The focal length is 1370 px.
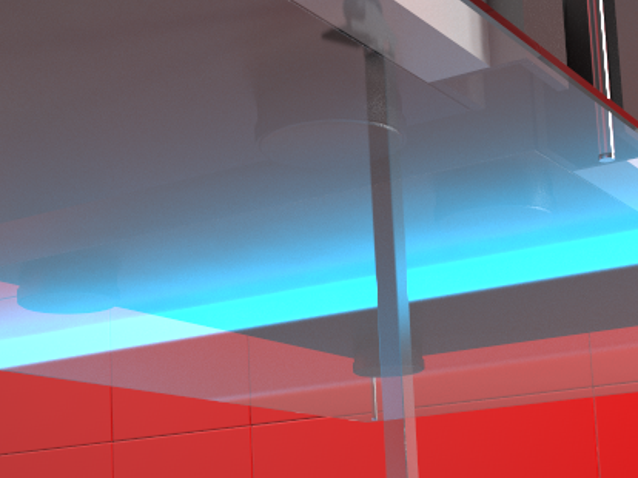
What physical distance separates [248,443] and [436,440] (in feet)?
1.92

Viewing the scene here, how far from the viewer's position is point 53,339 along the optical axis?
32.8 inches

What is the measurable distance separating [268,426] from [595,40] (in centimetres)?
327

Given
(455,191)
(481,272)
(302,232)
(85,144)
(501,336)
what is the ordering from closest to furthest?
1. (85,144)
2. (455,191)
3. (302,232)
4. (481,272)
5. (501,336)

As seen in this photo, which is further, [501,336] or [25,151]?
[501,336]

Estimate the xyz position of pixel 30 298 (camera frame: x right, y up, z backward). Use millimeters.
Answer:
(-151, -31, -715)

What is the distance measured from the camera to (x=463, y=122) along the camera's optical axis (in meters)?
0.47

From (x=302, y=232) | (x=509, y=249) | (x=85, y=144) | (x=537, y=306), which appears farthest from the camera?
(x=537, y=306)

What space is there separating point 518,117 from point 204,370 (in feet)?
1.80

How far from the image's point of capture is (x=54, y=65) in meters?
0.41

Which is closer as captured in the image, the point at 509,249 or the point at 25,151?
the point at 25,151

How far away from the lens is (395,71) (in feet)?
1.39

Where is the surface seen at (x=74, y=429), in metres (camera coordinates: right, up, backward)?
(-0.74, -0.58, -4.11)

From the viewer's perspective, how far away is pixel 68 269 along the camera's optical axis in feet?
2.15

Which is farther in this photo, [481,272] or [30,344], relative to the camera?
[30,344]

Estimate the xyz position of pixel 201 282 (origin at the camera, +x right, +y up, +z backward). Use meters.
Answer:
(-0.06, -0.02, -0.70)

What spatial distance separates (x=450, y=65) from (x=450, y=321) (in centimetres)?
43

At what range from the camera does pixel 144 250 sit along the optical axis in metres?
0.63

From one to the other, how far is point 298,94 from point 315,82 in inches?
0.5

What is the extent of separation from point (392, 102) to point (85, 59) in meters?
0.10

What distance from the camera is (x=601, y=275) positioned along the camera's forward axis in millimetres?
722

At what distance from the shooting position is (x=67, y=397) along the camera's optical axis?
163 inches

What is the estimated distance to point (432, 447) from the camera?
346 cm
